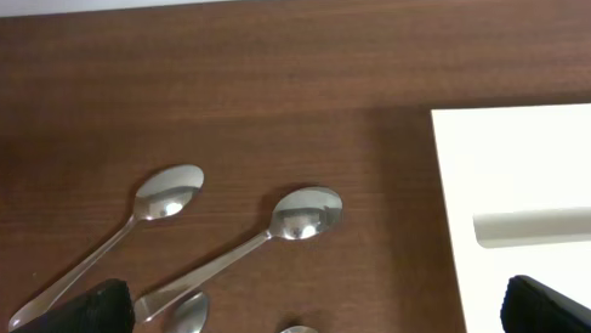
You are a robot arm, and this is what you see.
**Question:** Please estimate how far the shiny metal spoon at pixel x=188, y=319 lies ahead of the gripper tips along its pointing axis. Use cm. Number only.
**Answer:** 14.8

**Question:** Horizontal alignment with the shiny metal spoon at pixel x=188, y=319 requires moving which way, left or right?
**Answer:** left

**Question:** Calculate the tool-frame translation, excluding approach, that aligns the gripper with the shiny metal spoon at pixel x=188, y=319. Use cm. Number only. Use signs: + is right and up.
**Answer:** [-10.2, -17.3]

